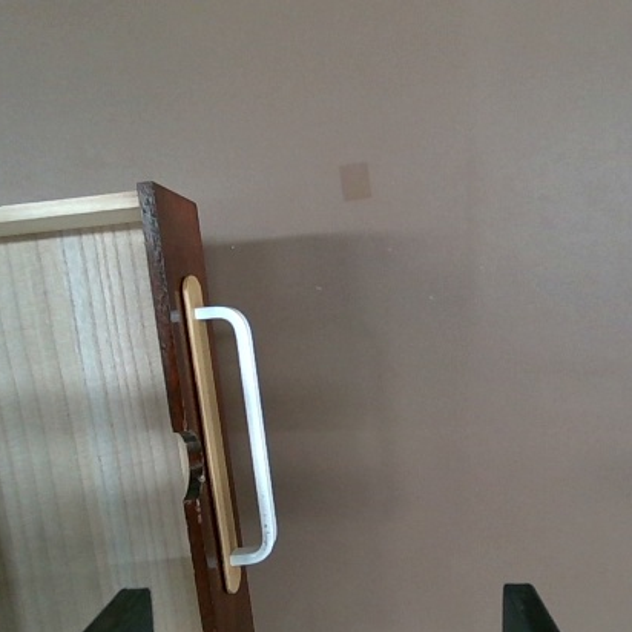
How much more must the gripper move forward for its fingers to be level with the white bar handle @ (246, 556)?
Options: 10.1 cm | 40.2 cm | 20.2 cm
20.2 cm
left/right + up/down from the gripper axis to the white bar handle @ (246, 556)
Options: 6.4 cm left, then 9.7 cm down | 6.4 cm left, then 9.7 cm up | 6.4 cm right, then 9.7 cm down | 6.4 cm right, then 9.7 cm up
6.4 cm left, then 9.7 cm down
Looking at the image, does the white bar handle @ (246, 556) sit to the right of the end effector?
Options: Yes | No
No
